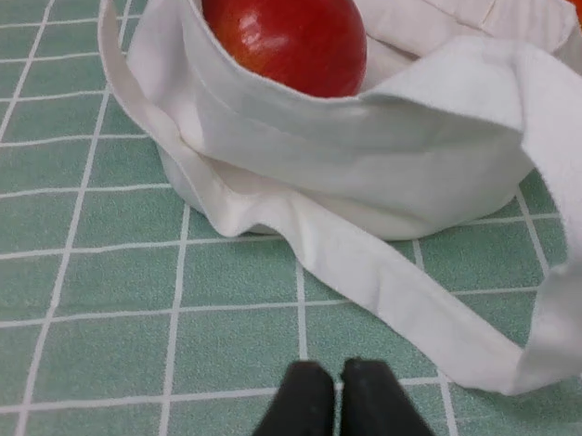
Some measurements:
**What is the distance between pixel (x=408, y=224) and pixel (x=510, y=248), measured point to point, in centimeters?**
Roughly 4.3 centimeters

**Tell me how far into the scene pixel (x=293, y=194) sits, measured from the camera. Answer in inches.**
Roughly 12.7 inches

